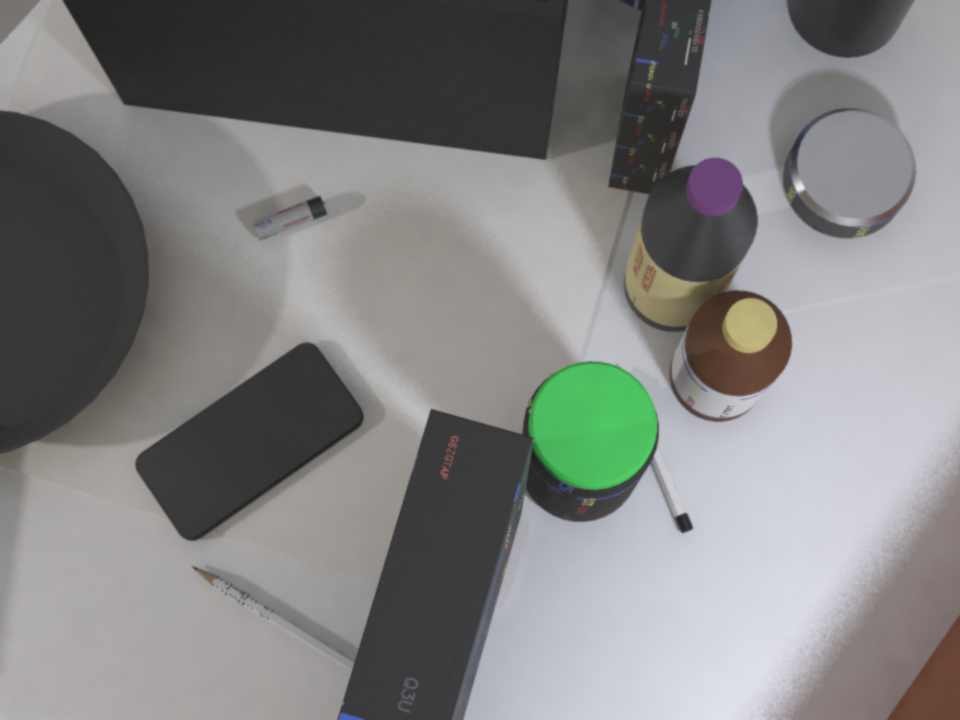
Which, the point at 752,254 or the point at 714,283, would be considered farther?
the point at 752,254

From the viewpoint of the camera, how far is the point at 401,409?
3.330 feet

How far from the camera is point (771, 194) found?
3.448 feet

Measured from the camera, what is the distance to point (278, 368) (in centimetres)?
101.4

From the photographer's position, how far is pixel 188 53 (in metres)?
0.96

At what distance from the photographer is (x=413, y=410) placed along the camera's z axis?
1.01 m

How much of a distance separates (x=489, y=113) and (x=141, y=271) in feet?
0.82

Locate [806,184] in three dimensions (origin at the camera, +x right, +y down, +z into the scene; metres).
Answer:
(0.219, -0.118, 1.016)

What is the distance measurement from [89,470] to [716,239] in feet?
1.45

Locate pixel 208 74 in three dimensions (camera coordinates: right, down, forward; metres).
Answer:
(-0.178, -0.187, 0.992)

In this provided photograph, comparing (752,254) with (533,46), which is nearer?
(533,46)

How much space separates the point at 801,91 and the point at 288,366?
409 millimetres

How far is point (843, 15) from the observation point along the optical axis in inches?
40.06

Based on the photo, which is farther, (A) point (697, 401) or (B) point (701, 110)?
(B) point (701, 110)

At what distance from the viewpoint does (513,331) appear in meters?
1.03

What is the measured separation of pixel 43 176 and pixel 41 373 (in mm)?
141

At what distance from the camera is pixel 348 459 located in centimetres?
100.7

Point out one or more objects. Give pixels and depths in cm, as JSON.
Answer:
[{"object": "bottle", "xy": [730, 355], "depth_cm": 90.4}, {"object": "can", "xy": [849, 173], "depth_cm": 101.7}]
